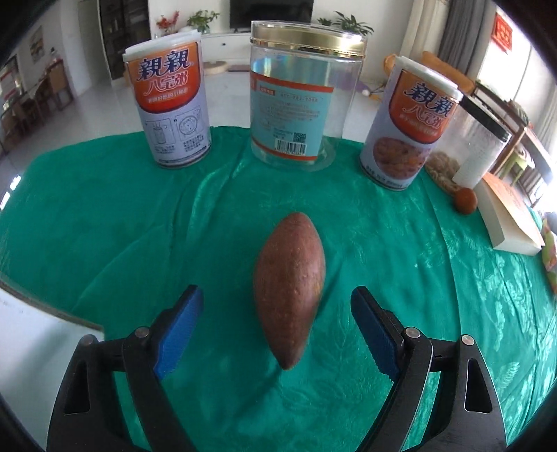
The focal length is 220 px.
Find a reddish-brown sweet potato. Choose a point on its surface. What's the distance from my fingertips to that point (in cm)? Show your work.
Where the fingertips would meet: at (275, 285), depth ≈ 13.1 cm
Reddish-brown sweet potato: at (289, 276), depth ≈ 10.0 cm
Ahead = object depth - fingertip depth = 10.0 - 13.1 = -3.1 cm
Right of the fingertips ≈ 0.7 cm
Down from the fingertips ≈ -1.2 cm
Straight-line distance = sqrt(ahead^2 + right^2 + down^2) = sqrt((-3.1)^2 + 0.7^2 + (-1.2)^2) = 3.4 cm
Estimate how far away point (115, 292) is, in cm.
11.6
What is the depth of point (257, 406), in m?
0.090
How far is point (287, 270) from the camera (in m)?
0.101
